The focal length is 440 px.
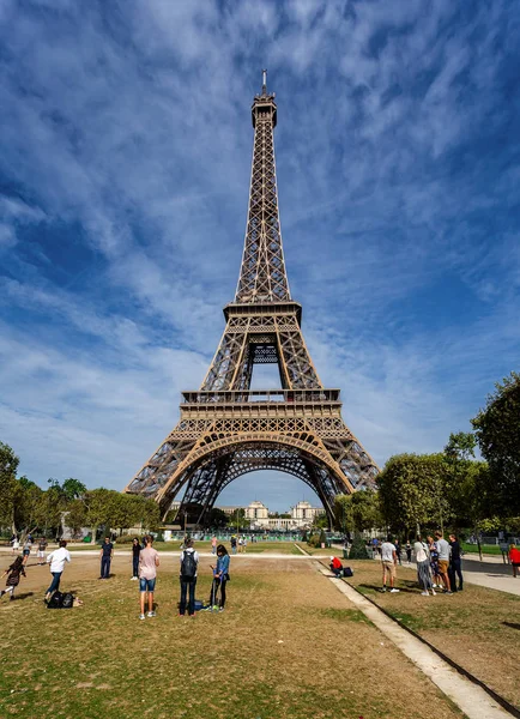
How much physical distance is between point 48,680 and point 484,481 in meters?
25.7

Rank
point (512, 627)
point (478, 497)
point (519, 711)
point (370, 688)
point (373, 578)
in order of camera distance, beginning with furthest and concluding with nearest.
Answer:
point (478, 497)
point (373, 578)
point (512, 627)
point (370, 688)
point (519, 711)

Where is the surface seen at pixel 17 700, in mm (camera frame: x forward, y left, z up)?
(5262, 2923, -4107)

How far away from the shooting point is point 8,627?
29.5ft

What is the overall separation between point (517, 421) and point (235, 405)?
108 feet

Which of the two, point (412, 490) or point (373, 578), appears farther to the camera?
point (412, 490)

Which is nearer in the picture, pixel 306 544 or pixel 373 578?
pixel 373 578

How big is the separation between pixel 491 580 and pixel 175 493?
1393 inches

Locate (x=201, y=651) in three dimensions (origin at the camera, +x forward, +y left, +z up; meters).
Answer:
(7.40, 0.98, -4.94)

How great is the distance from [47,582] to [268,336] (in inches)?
1819

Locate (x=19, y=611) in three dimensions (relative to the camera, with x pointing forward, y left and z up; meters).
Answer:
(10.63, 5.85, -6.14)

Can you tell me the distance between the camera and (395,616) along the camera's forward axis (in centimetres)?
1023

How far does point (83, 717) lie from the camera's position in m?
4.85

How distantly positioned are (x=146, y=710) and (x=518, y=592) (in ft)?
46.5

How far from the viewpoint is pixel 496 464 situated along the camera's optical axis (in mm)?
23953

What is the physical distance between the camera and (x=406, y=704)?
5.39m

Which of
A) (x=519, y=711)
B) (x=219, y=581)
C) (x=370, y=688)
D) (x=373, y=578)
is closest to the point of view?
(x=519, y=711)

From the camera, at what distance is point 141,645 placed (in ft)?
25.2

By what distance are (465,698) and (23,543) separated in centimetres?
4727

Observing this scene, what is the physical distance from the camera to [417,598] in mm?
12969

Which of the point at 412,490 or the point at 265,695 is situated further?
the point at 412,490

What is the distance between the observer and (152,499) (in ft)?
142

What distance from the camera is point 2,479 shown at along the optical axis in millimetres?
38125
